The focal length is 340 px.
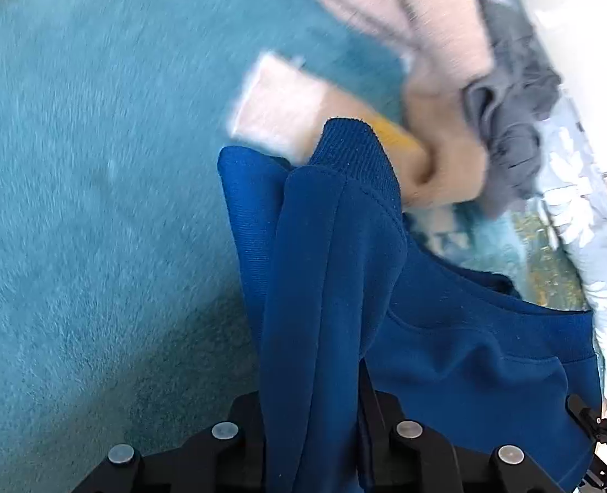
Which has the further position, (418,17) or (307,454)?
(418,17)

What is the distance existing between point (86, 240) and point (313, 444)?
172mm

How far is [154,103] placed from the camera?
0.211 metres

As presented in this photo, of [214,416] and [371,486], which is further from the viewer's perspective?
[214,416]

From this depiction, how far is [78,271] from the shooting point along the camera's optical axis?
0.165 meters

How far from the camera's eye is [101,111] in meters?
0.189

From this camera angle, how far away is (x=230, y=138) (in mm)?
238

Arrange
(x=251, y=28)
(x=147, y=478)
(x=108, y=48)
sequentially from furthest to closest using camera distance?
(x=251, y=28) > (x=108, y=48) > (x=147, y=478)

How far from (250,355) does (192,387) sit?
0.043 metres

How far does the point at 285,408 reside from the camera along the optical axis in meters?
0.077

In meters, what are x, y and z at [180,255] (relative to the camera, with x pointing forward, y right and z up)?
(0.201, -0.076, -0.005)

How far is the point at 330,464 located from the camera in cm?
7.3

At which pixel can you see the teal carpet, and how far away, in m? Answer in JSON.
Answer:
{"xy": [36, 230], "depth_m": 0.154}

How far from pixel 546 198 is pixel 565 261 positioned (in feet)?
0.596

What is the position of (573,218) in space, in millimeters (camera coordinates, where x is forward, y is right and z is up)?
(539, 558, 75)

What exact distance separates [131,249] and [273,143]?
13.2 centimetres

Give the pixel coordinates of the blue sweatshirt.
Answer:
[313,341]

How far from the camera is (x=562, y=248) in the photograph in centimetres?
59.5

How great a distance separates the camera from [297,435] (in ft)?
0.241
